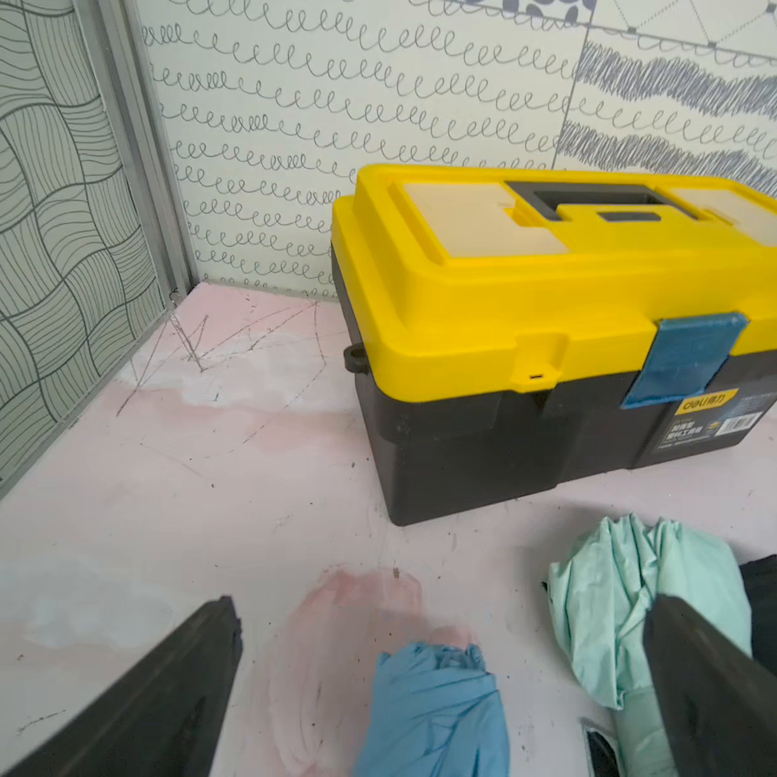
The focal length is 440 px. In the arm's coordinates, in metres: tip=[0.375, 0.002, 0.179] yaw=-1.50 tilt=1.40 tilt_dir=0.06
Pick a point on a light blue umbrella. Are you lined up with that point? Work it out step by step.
Light blue umbrella: pixel (436, 707)
Spot straight below the gripper: below the picture
Error right in the picture ≈ 0.008 m
Error up in the picture ≈ 0.024 m
Picture right, in the arm's axes = (cos(yaw), sin(yaw)) = (cos(-1.50), sin(-1.50)) = (0.071, -0.997)
Picture up, in the arm's axes = (-sin(yaw), cos(yaw)) = (0.997, 0.071)
Move = error right × picture right + error up × picture up = 0.008 × (0.071, -0.997) + 0.024 × (0.997, 0.071) = (0.024, -0.006) m
Target = tip + move = (0.375, 0.002) + (0.024, -0.006) = (0.399, -0.004) m
Length of the move = √(0.024² + (-0.006)²) = 0.025 m
Lined up (within 0.02 m)? 0.025 ≥ 0.02, so no
